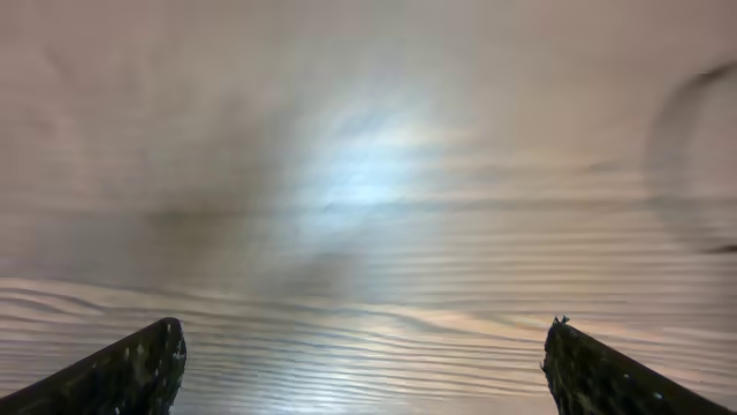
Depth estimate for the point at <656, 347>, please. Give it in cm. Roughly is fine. approx. 30 centimetres
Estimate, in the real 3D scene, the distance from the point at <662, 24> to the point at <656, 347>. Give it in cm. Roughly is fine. approx. 26 centimetres
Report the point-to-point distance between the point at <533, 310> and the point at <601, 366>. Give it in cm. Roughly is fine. approx. 22 centimetres
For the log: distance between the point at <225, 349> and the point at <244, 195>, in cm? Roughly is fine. approx. 10 centimetres
